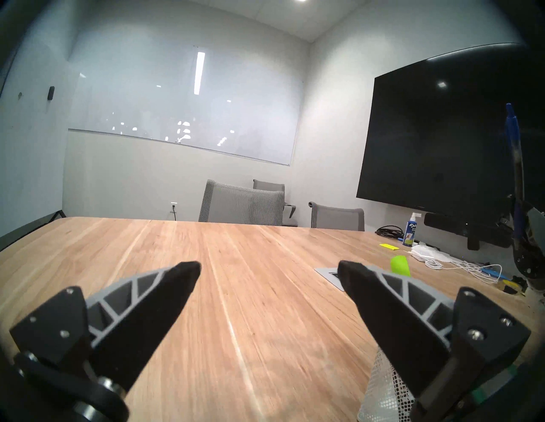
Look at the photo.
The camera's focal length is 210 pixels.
need distance the spot at (409, 161) to the spot at (84, 198)
(Unit: centimeters) Answer in JSON.
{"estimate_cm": 305.9}
Okay, how far behind the spot at (409, 161) does the spot at (96, 213) sit? (Unit: centimeters) Answer in JSON.
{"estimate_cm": 90.8}
Which one is farther, camera-wise: the spot at (274, 281) or the spot at (223, 207)? Answer in JSON.
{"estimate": "spot at (223, 207)"}
Check if the spot at (120, 120) is closer to camera than the spot at (336, 293). Answer in JSON.
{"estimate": false}
